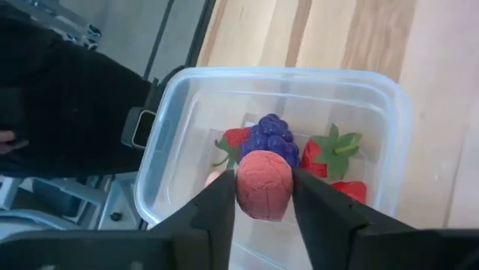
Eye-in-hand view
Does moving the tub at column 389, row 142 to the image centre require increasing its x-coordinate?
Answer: No.
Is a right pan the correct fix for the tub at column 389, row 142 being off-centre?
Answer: Yes.
